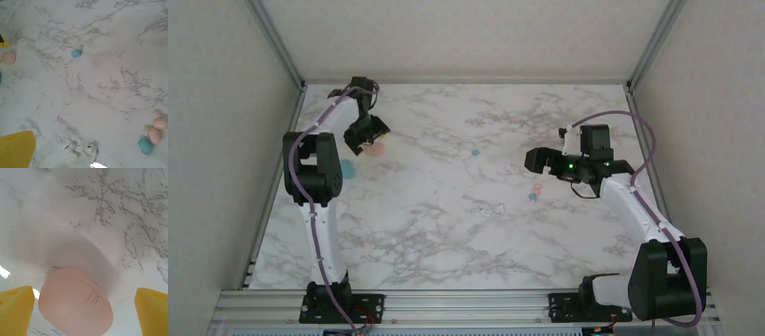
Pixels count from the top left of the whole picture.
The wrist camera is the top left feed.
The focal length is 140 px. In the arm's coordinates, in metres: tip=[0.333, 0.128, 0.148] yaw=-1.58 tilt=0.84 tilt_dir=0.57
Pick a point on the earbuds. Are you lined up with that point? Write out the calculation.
Earbuds: pixel (160, 123)
Where the gripper would land if lowered vertically: (150, 123)
Offset right in the image ≈ 0.018 m
Offset up in the image ≈ 0.002 m
Image right, in the arm's axes = (cos(yaw), sin(yaw)) = (cos(-1.58), sin(-1.58)) = (-0.009, -1.000)
Image up, in the arm's axes = (-sin(yaw), cos(yaw)) = (1.000, -0.009)
Move = offset right × image right + offset up × image up = 0.018 × (-0.009, -1.000) + 0.002 × (1.000, -0.009) = (0.002, -0.018) m
Goal = tip + move = (0.333, 0.128) + (0.002, -0.018) = (0.335, 0.110) m
Distance to move = √(0.002² + (-0.018)²) = 0.018 m
Lined up (within 0.02 m)? 0.018 < 0.02, so yes
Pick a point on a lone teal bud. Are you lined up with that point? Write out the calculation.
Lone teal bud: pixel (76, 53)
Where the gripper would land if lowered vertically: (150, 123)
Offset right in the image ≈ -0.138 m
Offset up in the image ≈ 0.142 m
Image right, in the arm's axes = (cos(yaw), sin(yaw)) = (cos(-1.58), sin(-1.58)) = (-0.009, -1.000)
Image up, in the arm's axes = (-sin(yaw), cos(yaw)) = (1.000, -0.009)
Move = offset right × image right + offset up × image up = -0.138 × (-0.009, -1.000) + 0.142 × (1.000, -0.009) = (0.143, 0.137) m
Goal = tip + move = (0.333, 0.128) + (0.143, 0.137) = (0.476, 0.265) m
Distance to move = √(0.143² + 0.137²) = 0.198 m
Lined up (within 0.02 m)? 0.198 ≥ 0.02, so no
